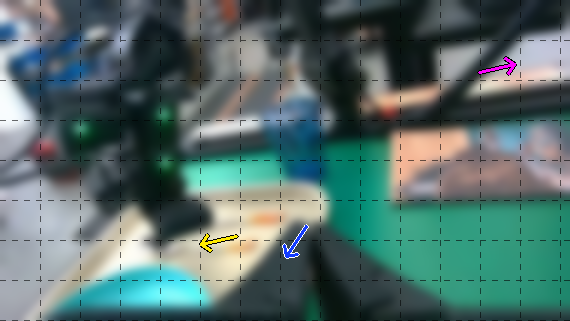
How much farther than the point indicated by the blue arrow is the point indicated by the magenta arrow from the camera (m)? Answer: 2.306 m
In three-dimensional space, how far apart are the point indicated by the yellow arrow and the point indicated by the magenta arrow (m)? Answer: 2.652 m
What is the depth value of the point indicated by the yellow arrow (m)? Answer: 0.472 m
